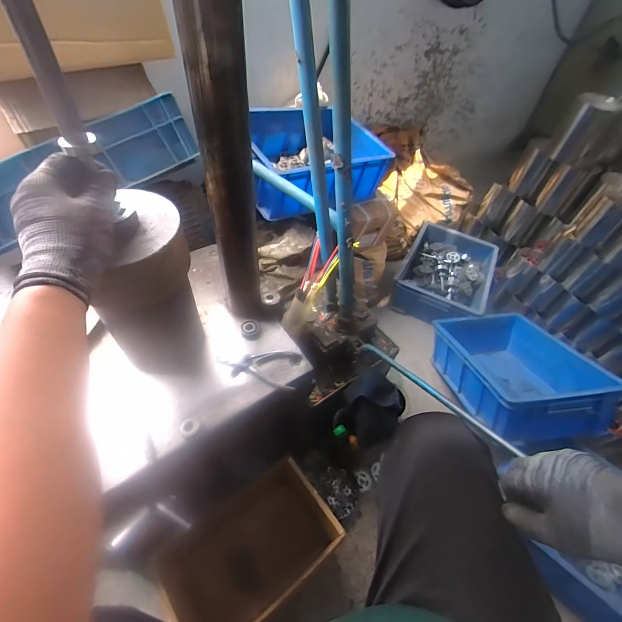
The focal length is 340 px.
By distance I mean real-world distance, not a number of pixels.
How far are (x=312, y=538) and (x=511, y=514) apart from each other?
47.3 cm

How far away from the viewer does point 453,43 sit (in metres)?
1.21

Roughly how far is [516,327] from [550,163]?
0.50 m

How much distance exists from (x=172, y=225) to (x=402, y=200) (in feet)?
3.69

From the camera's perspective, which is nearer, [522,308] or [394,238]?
[522,308]

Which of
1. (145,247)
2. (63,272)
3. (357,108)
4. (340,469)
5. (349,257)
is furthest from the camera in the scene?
(357,108)

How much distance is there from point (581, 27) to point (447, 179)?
871mm

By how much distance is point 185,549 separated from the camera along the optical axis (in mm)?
663

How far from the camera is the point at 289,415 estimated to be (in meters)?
0.84

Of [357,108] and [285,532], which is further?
[357,108]

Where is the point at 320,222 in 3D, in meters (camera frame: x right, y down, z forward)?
(0.017, -0.160, 0.615)

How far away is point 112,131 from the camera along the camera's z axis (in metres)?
0.59

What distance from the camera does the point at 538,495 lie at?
1.145ft

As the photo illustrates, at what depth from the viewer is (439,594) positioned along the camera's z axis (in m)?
0.45

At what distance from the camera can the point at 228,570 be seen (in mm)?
674

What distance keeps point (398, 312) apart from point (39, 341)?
3.510 ft

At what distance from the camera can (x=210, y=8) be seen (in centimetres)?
30.7

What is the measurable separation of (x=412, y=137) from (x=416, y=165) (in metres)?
0.10

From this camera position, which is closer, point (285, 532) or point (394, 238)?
point (285, 532)

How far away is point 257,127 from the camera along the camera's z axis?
947mm

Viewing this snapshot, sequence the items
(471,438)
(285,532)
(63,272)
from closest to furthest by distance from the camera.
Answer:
(63,272) < (471,438) < (285,532)

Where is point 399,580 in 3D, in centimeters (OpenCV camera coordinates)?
(12.1, 36.8, 46.5)

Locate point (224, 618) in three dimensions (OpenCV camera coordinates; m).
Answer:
(-0.162, 0.573, 0.635)
